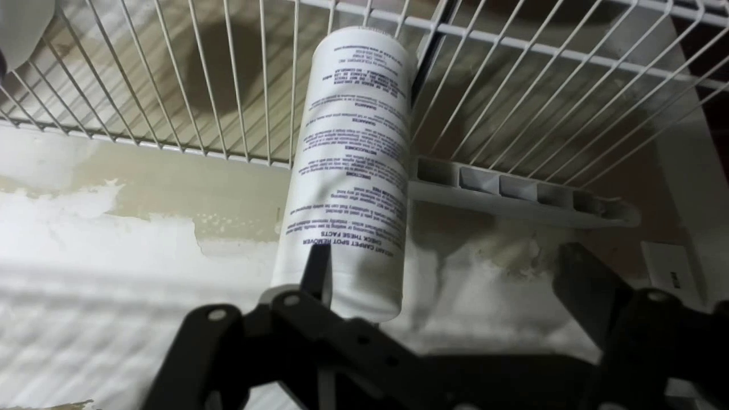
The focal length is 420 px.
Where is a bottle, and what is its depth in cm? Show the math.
Pixel: (355, 159)
Edges: (294, 161), (407, 182)
Apparent size = √((407 − 294)² + (182 − 161)²) = 115 px
Real size ≈ 7.6 cm
Depth = focal length × real size ÷ apparent size = 420 × 7.6 ÷ 115 = 27.8 cm
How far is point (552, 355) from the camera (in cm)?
45.1
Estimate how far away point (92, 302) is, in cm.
44.1
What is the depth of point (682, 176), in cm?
64.5
